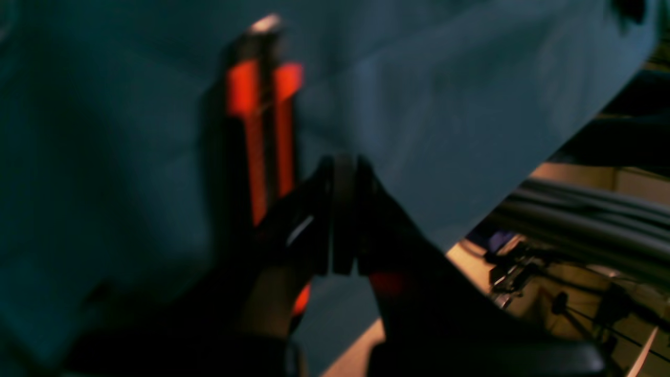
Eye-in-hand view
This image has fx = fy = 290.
depth of the point at 86,109 - 10.3 centimeters
the point at 439,33 to the point at 324,143 dist - 10.1 centimeters
dist the point at 56,133 to the point at 86,109 - 1.3 centimeters
3D dist the point at 546,186 to the point at 491,181 - 16.9 centimeters
sensor-to-point at 546,186 distance - 35.6 centimeters
farther object (the point at 64,141 | the point at 324,143) - The point at 324,143
